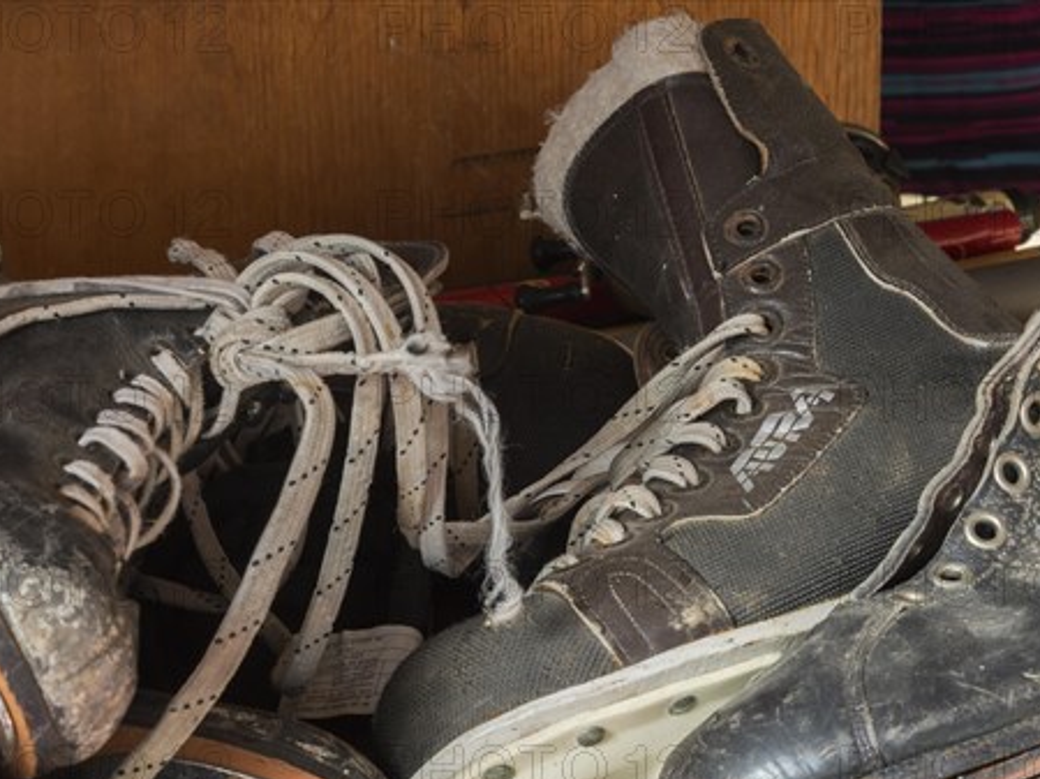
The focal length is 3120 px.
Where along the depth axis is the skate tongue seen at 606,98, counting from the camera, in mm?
1120 mm
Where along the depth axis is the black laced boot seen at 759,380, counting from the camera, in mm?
1048 mm
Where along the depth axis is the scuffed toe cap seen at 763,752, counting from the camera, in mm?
929 mm
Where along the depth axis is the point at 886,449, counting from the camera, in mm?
1017 mm
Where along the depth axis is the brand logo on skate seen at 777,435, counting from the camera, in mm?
1025 mm
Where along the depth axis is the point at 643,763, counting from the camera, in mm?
990 mm
